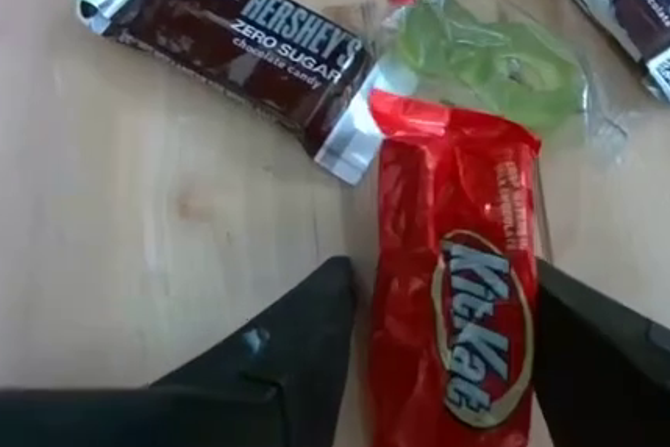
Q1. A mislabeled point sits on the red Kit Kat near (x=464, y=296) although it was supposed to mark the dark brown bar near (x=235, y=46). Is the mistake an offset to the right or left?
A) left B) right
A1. B) right

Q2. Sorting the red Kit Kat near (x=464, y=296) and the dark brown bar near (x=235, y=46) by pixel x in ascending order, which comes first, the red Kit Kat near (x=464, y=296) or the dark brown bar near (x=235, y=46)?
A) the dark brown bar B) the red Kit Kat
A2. A) the dark brown bar

